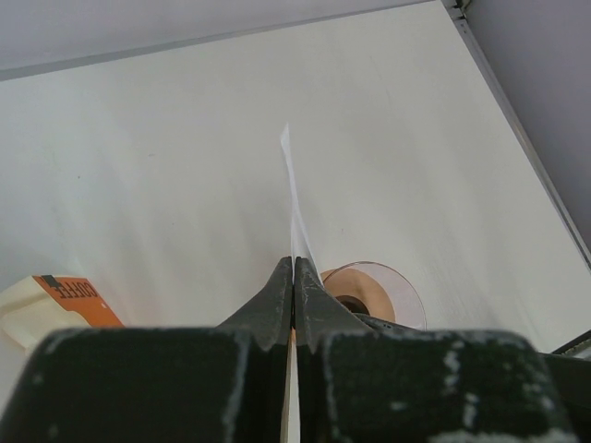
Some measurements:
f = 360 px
[INFO] the point at <64, 259>/the point at <424, 189> farther from lens: the point at <424, 189>
[INFO] real distance the point at <424, 189> to the point at <64, 259>: 57cm
[INFO] lens-to-point at <527, 112> distance: 75cm
